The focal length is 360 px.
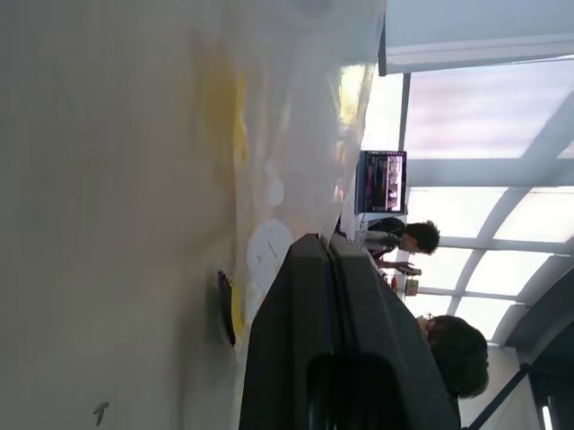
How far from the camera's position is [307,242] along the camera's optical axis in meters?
0.09

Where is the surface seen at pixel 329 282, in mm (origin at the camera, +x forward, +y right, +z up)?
(73, 9, -13)

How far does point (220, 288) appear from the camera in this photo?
0.731 ft

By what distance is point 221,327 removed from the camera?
225 mm

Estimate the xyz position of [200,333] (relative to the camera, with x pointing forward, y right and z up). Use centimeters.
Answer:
(20.1, -4.9, -6.4)

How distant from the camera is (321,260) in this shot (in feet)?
0.25

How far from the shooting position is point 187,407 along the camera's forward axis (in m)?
0.19

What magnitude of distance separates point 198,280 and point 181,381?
5.2 cm

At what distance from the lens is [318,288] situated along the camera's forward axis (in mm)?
69

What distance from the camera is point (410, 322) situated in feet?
0.21

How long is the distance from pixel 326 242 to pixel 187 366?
0.14m

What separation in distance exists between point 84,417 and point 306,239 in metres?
0.11

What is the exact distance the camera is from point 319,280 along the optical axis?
0.07 m

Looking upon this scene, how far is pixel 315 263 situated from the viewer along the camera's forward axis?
2.98 inches

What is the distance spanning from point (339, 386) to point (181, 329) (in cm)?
13.8

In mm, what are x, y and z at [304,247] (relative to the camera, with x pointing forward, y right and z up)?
(84, 4, -6)
